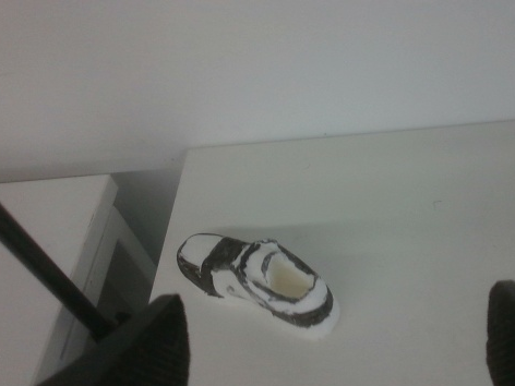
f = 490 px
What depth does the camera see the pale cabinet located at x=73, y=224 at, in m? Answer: 0.559m
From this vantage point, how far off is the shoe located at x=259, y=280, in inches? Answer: 15.4in
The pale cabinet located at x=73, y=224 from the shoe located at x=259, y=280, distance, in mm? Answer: 290mm
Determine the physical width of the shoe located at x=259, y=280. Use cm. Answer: 5.6cm
